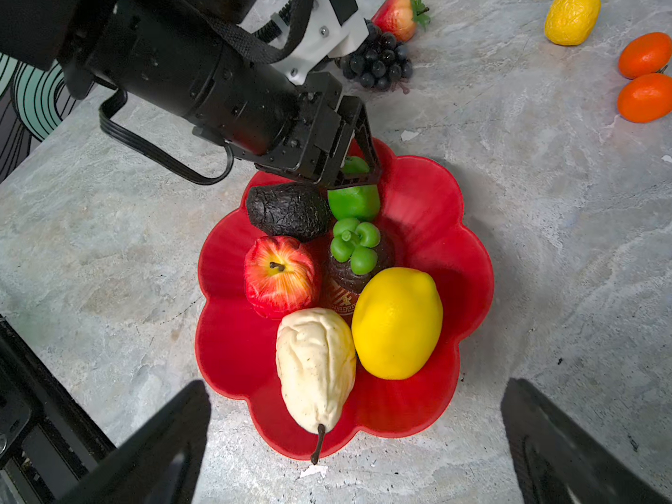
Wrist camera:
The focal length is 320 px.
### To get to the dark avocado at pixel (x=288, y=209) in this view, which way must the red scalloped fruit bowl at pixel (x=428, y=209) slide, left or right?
Left.

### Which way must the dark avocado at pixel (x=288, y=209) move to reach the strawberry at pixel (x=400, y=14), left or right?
Right.

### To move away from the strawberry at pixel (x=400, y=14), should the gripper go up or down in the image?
Down.

